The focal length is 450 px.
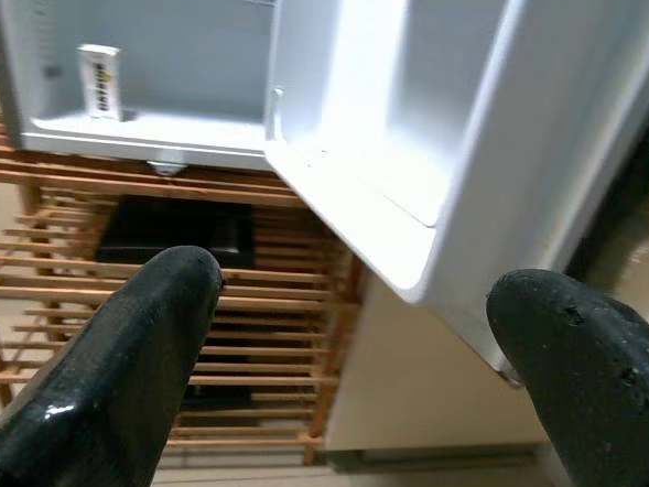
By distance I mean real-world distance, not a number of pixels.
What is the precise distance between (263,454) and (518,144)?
859mm

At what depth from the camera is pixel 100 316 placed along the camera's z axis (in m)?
0.068

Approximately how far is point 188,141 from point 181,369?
56.1 cm

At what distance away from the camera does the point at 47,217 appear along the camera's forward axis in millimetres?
792

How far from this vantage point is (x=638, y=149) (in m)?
0.229

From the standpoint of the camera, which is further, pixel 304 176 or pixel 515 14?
pixel 304 176

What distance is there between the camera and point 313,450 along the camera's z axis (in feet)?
2.924

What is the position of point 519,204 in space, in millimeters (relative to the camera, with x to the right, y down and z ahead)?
(114, -23, 259)

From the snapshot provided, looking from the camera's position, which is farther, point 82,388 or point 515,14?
point 515,14

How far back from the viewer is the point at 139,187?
54.5 cm

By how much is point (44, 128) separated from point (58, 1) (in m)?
0.182

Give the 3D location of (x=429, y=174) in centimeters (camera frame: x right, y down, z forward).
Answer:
(7.9, -5.2, 33.7)

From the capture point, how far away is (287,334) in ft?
2.706

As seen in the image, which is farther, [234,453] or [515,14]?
[234,453]

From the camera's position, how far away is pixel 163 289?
76mm

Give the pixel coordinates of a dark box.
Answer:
(180,230)

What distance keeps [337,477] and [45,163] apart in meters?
0.767

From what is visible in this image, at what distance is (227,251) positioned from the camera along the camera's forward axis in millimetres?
717
